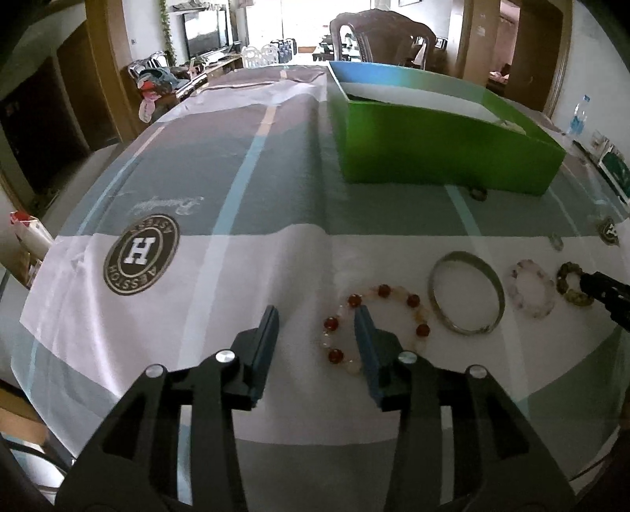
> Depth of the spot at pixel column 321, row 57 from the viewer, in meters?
2.730
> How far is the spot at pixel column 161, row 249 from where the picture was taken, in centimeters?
16.3
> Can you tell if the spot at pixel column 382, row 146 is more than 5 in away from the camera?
Yes.
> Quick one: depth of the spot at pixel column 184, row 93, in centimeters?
212.9
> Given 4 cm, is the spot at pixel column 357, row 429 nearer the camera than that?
No.
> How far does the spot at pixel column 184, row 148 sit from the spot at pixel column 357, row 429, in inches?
13.2
